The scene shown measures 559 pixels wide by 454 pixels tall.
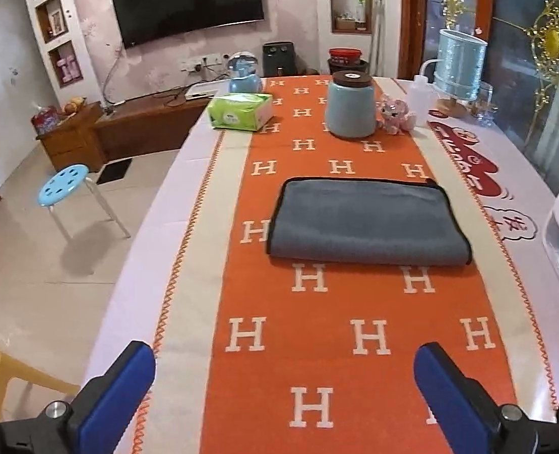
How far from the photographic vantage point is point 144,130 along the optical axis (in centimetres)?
214.1

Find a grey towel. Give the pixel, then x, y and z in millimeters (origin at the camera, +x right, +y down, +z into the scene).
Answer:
(366, 223), at (132, -7, 458)

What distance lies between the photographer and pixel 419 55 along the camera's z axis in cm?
139.6

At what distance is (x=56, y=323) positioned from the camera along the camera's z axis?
49.41 inches

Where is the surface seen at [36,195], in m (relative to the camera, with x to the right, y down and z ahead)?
(-2.199, -0.350, 2.176)

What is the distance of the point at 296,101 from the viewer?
0.85 meters

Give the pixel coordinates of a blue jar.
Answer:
[351,105]

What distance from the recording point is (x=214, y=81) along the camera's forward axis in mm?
2171

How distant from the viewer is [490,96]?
719mm

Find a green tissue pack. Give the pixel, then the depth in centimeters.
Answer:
[240,112], 70.5 centimeters

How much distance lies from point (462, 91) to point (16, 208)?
323.8cm

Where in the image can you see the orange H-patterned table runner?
(354,349)

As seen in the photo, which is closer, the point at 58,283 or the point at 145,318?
the point at 145,318

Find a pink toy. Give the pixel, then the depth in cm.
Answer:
[396, 115], 65.8 cm

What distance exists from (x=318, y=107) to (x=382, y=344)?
66.9 centimetres

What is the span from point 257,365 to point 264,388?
0.03 metres

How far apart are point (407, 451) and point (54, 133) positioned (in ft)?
9.12

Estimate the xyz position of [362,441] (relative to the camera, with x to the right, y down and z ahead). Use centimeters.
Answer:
(8.6, 22.0, 25.6)

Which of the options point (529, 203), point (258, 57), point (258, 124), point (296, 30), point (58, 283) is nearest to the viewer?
point (529, 203)

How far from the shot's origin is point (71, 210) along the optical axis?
6.246 feet

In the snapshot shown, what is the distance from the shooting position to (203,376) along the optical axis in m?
0.32

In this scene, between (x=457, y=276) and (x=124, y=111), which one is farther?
(x=124, y=111)
